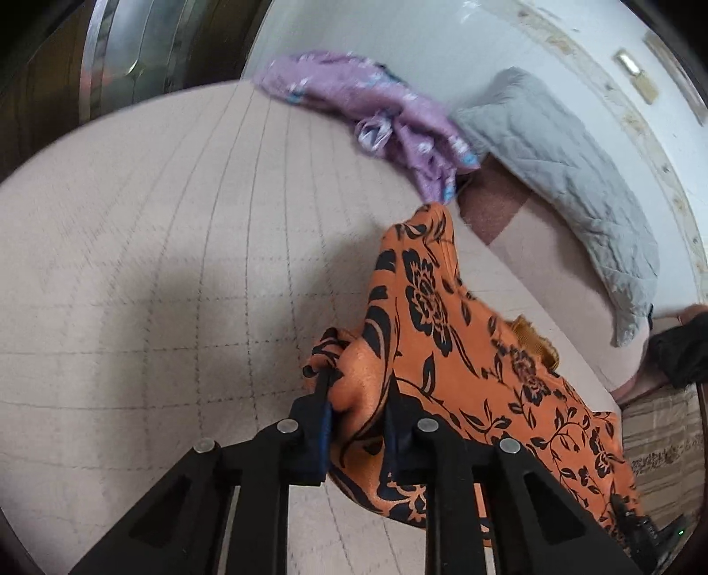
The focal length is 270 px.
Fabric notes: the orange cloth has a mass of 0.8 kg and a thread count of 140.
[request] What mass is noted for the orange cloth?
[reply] The orange cloth's mass is noted as 0.8 kg.
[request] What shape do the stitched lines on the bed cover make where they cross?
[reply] Squares or rectangles
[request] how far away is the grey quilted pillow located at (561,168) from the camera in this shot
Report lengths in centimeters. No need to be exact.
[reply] 30
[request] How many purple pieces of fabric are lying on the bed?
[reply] Just one
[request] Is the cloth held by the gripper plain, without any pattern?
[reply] No, it has a dark floral pattern.
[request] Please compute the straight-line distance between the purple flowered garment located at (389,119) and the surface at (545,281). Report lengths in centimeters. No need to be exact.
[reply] 42
